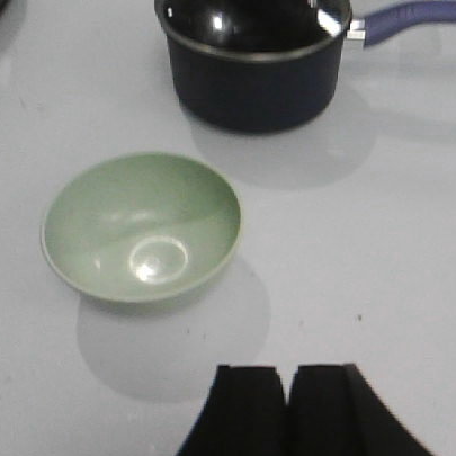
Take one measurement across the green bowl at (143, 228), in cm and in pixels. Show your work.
True span ~ 13.5 cm
Edges: (42, 228), (240, 228)
Span in the image = 240 - 42 = 198 px
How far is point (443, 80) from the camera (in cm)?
58.1
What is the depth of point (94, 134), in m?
0.505
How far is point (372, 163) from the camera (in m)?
0.504
